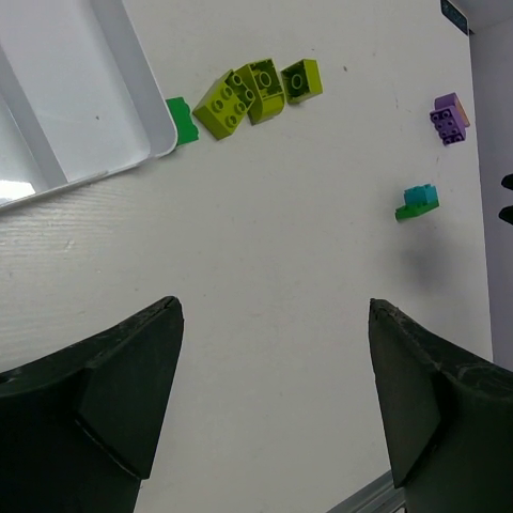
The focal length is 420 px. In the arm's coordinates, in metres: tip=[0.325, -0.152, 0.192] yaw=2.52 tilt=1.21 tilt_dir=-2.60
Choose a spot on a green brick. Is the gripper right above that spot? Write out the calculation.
Green brick: pixel (219, 111)
Spot straight below the gripper: (84, 313)
Error right in the image ≈ 0.081 m
Error up in the image ≈ 0.160 m
Image right, in the arm's axes = (cos(yaw), sin(yaw)) = (cos(2.52), sin(2.52)) = (-0.813, 0.582)
Image up, in the arm's axes = (-sin(yaw), cos(yaw)) = (-0.582, -0.813)
Move = error right × image right + error up × image up = 0.081 × (-0.813, 0.582) + 0.160 × (-0.582, -0.813) = (-0.159, -0.083) m
New position = tip + move = (0.325, -0.152) + (-0.159, -0.083) = (0.166, -0.235) m
Distance to move = √((-0.159)² + (-0.083)²) = 0.179 m
Lined up (within 0.02 m)? 0.179 ≥ 0.02, so no
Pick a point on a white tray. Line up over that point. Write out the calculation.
White tray: pixel (60, 107)
Spot straight below the gripper: (84, 313)
Error right in the image ≈ -0.027 m
Error up in the image ≈ 0.131 m
Image right, in the arm's axes = (cos(yaw), sin(yaw)) = (cos(2.52), sin(2.52)) = (-0.813, 0.582)
Image up, in the arm's axes = (-sin(yaw), cos(yaw)) = (-0.582, -0.813)
Move = error right × image right + error up × image up = -0.027 × (-0.813, 0.582) + 0.131 × (-0.582, -0.813) = (-0.054, -0.122) m
New position = tip + move = (0.325, -0.152) + (-0.054, -0.122) = (0.271, -0.274) m
Distance to move = √((-0.054)² + (-0.122)²) = 0.133 m
Lined up before moving (within 0.02 m)? 0.133 ≥ 0.02, so no
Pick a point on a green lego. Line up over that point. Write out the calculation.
Green lego: pixel (300, 77)
Spot straight below the gripper: (84, 313)
Error right in the image ≈ 0.168 m
Error up in the image ≈ 0.225 m
Image right, in the arm's axes = (cos(yaw), sin(yaw)) = (cos(2.52), sin(2.52)) = (-0.813, 0.582)
Image up, in the arm's axes = (-sin(yaw), cos(yaw)) = (-0.582, -0.813)
Move = error right × image right + error up × image up = 0.168 × (-0.813, 0.582) + 0.225 × (-0.582, -0.813) = (-0.268, -0.085) m
New position = tip + move = (0.325, -0.152) + (-0.268, -0.085) = (0.057, -0.237) m
Distance to move = √((-0.268)² + (-0.085)²) = 0.281 m
Lined up before moving (within 0.02 m)? 0.281 ≥ 0.02, so no
